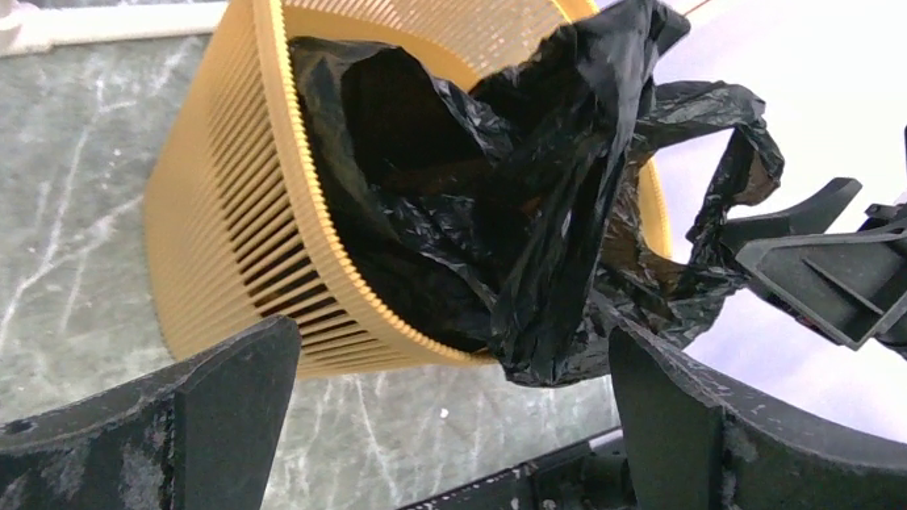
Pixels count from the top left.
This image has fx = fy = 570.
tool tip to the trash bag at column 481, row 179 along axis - 91 mm
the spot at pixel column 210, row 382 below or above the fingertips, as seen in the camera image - below
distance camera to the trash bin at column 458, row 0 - 372 mm
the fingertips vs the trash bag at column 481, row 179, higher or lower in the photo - lower
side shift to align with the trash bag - right: 8 mm
